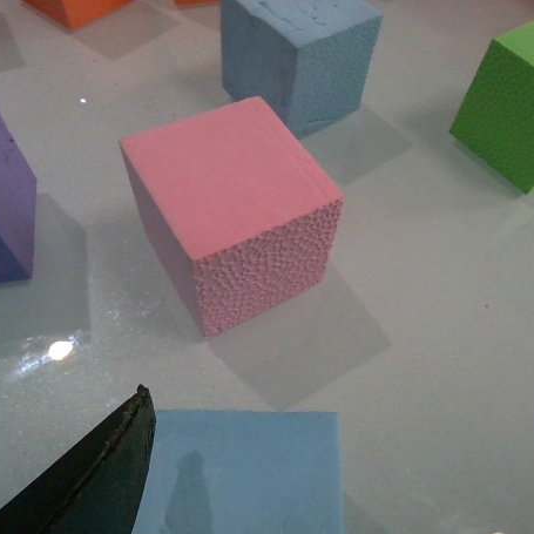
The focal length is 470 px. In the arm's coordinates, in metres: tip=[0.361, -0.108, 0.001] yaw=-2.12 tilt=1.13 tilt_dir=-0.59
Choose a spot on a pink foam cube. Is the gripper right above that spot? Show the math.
Pink foam cube: at (232, 210)
Where the gripper would land: (312, 425)
Offset right in the image ≈ -0.026 m
Offset up in the image ≈ 0.069 m
Image right, in the arm's axes = (cos(yaw), sin(yaw)) = (cos(-2.12), sin(-2.12)) = (-0.522, -0.853)
Image up, in the arm's axes = (-sin(yaw), cos(yaw)) = (0.853, -0.522)
Move = offset right · image right + offset up · image up = -0.026 · (-0.522, -0.853) + 0.069 · (0.853, -0.522) = (0.072, -0.014) m
New position = tip + move = (0.361, -0.108) + (0.072, -0.014) = (0.433, -0.122) m
Distance to move = √(0.072² + (-0.014)²) = 0.073 m
Lined up (within 0.02 m)? 0.073 ≥ 0.02, so no
